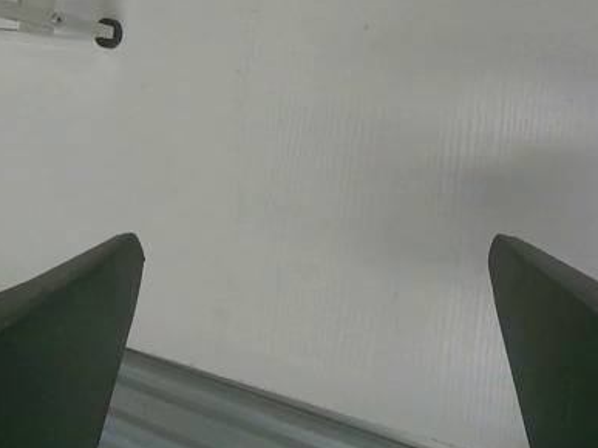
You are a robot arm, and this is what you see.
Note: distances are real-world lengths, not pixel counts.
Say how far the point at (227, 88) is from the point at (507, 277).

Roughly 32.6 centimetres.

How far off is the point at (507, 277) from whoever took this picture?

Roughly 13.7 centimetres.

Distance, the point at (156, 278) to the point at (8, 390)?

Roughly 39.3 centimetres.

